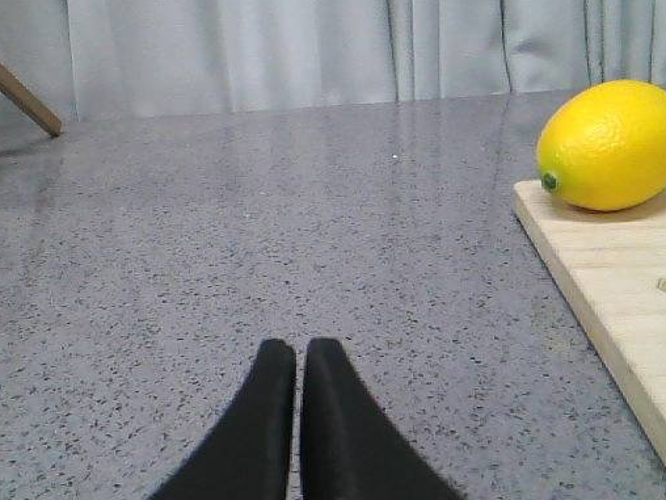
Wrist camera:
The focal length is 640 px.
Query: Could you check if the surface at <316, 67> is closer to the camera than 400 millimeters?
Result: No.
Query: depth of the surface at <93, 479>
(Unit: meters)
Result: 0.234 meters.
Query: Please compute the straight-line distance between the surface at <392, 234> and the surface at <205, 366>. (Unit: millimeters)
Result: 158 millimeters.
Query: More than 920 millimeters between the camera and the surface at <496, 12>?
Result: No.
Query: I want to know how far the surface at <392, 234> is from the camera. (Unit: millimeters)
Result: 402 millimeters.
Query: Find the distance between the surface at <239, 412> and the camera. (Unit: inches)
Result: 3.5 inches.
